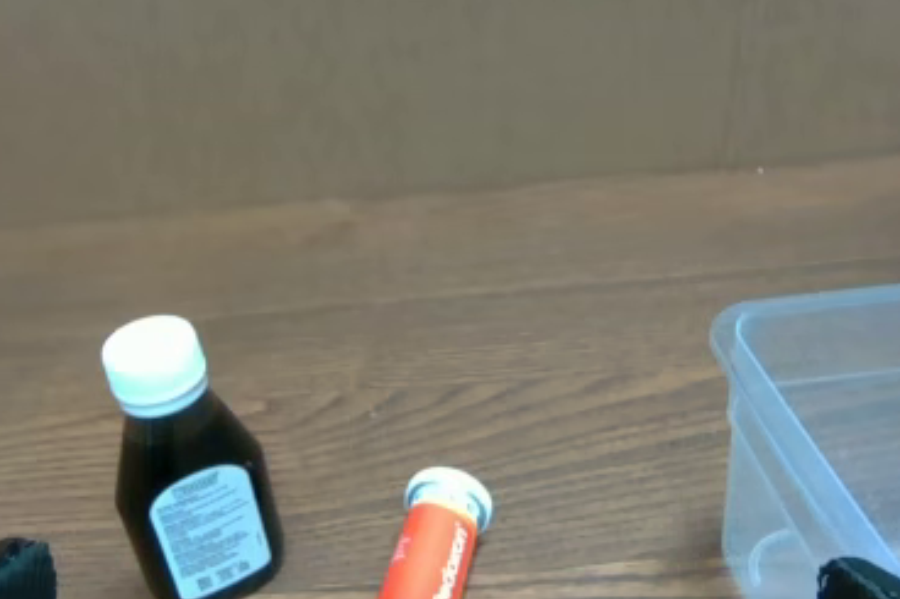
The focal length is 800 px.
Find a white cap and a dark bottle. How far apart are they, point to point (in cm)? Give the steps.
White cap: at (152, 360), depth: about 25.1 cm
Dark bottle: at (196, 502), depth: about 26.9 cm
Difference across the image: about 5.0 cm
Depth difference = 26.9 - 25.1 = 1.8 cm
Total distance = sqrt(difference across the image^2 + depth difference^2) = sqrt(5.0^2 + 1.8^2) = 5.3 cm
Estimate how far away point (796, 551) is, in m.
0.226
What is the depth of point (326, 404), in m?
0.397
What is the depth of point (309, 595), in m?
0.297
